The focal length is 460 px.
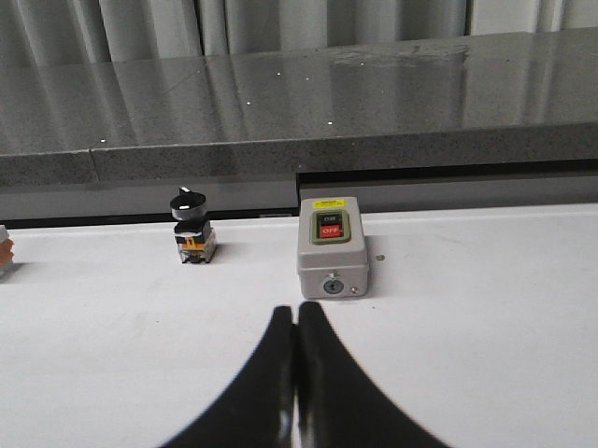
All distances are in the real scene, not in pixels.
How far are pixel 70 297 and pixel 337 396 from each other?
1.368 ft

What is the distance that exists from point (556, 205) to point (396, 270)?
21.0 cm

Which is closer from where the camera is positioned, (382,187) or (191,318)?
(191,318)

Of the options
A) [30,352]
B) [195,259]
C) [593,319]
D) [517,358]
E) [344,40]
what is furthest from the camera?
[344,40]

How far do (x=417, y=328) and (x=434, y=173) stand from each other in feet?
0.688

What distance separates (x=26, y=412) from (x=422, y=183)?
0.407m

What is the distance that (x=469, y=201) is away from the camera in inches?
19.97

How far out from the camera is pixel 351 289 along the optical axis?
1.255ft

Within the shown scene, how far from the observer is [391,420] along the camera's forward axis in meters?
0.067

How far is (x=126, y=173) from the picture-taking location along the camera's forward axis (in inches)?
20.03

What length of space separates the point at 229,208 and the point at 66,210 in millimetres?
195

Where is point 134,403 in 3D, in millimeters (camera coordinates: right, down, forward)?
(-110, 129, 315)

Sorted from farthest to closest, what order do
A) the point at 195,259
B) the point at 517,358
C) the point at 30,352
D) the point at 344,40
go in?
the point at 344,40 > the point at 195,259 > the point at 30,352 > the point at 517,358

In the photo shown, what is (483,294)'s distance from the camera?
0.380 meters

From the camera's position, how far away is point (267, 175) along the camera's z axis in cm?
51.0

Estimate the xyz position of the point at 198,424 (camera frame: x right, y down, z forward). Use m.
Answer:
(-0.014, 0.030, 0.065)

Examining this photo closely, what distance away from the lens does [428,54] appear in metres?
0.816

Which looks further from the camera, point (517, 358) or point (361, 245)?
point (361, 245)

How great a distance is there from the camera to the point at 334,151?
1.580 ft

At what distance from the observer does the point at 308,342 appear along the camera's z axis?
91 mm

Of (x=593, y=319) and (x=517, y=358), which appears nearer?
(x=517, y=358)

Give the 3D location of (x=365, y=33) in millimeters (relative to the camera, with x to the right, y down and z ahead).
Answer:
(161, -417, 1070)

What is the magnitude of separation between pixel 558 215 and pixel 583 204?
38 mm
